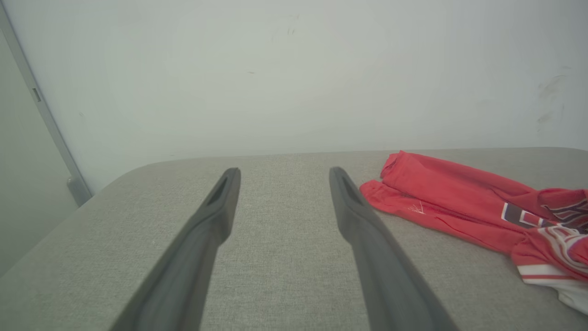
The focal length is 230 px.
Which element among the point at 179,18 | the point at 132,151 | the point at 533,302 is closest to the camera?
the point at 533,302

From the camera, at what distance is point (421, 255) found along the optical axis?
0.25 metres

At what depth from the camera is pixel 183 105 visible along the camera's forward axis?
2.042 feet

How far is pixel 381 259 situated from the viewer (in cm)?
6.3

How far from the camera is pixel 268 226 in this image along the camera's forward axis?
0.963 ft

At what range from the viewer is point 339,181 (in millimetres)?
95

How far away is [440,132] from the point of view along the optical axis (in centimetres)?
65.8

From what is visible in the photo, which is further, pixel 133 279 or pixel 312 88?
pixel 312 88

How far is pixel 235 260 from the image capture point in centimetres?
25.1

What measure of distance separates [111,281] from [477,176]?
0.50 metres

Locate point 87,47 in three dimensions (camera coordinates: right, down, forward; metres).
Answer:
(-0.524, -0.285, 0.550)

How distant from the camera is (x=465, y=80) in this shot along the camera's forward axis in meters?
0.59

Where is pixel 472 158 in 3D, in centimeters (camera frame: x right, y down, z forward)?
(36.8, 0.0, 44.9)

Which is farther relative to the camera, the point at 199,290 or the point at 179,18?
the point at 179,18

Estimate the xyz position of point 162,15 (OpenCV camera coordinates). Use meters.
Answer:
(-0.311, -0.344, 0.525)

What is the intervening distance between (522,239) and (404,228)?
118 mm

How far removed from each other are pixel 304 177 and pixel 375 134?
1.170 feet

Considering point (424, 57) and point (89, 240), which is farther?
point (424, 57)

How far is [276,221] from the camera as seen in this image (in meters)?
0.30

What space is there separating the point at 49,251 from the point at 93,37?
0.53 meters

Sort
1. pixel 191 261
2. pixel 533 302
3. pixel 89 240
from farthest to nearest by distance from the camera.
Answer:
1. pixel 89 240
2. pixel 533 302
3. pixel 191 261

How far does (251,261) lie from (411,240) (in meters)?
0.19

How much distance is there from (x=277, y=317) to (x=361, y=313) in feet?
0.25
